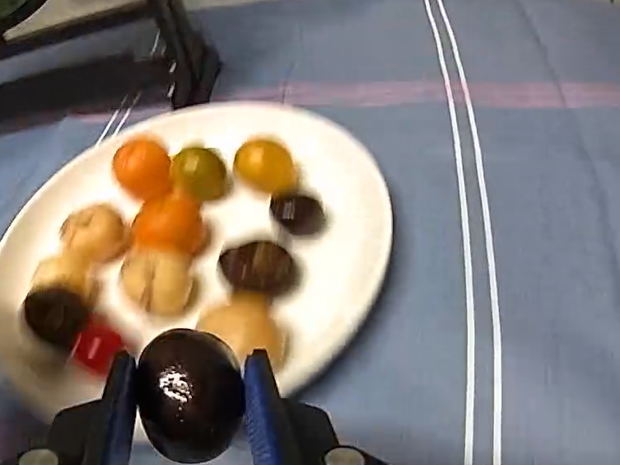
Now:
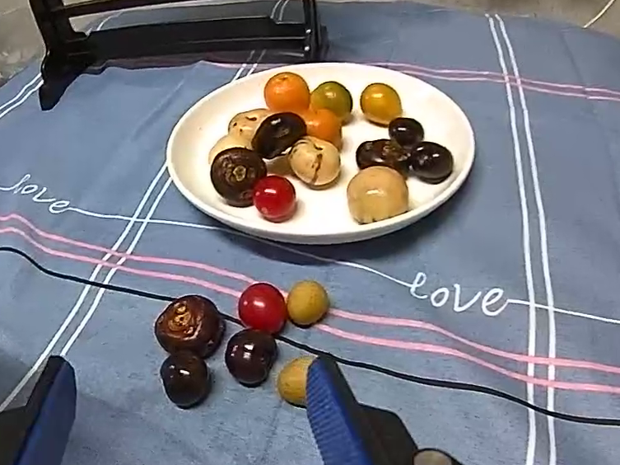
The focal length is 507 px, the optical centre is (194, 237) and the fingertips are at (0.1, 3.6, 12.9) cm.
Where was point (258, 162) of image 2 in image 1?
[74, 304]
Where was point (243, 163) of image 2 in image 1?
[55, 305]
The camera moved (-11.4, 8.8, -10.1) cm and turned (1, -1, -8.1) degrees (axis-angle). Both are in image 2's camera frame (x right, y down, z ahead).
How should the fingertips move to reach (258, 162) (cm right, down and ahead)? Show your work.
In image 1: (74, 304)
Lens distortion: small
With the camera's turn undone = (74, 304) rotated by (-1, 1, 8.1) degrees = (74, 296)
Shift in x = 74 - 258 = -184 px
Pixels from centre = 74 - 194 = -120 px
Depth = (focal length × move right - pixels from centre × move ahead) / shift = (507 × (-11.4) - (-120) × (-10.1)) / (-184) = (-5779.8 - 1212) / (-184) = -6991.8 / (-184) = 38.0 cm
Right of the camera = (x - centre x) × depth / focal length = (258 - 194) × 38.0 / 507 = 4.8 cm
Down from the camera = (y - centre y) × depth / focal length = (162 - 237) × 38.0 / 507 = -5.6 cm
Offset = (right, down, depth) - fingertips = (4.8, -5.6, 38.0) - (0.1, 3.6, 12.9) = (4.7, -9.2, 25.1) cm
If I closed now, would that point be between the fingertips? no
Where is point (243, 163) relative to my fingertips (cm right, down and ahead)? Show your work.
In image 1: (55, 305)
Lens distortion: small
With the camera's turn undone = (55, 305) rotated by (-1, 1, 8.1) degrees = (55, 294)
Shift in x = 55 - 243 = -188 px
Pixels from centre = 55 - 194 = -139 px
Depth = (focal length × move right - pixels from centre × move ahead) / shift = (507 × (-11.4) - (-139) × (-10.1)) / (-188) = (-5779.8 - 1403.9) / (-188) = -7183.7 / (-188) = 38.2 cm
Right of the camera = (x - centre x) × depth / focal length = (243 - 194) × 38.2 / 507 = 3.7 cm
Down from the camera = (y - centre y) × depth / focal length = (163 - 237) × 38.2 / 507 = -5.6 cm
Offset = (right, down, depth) - fingertips = (3.7, -5.6, 38.2) - (0.1, 3.6, 12.9) = (3.6, -9.2, 25.3) cm
If I closed now, would that point be between the fingertips? no
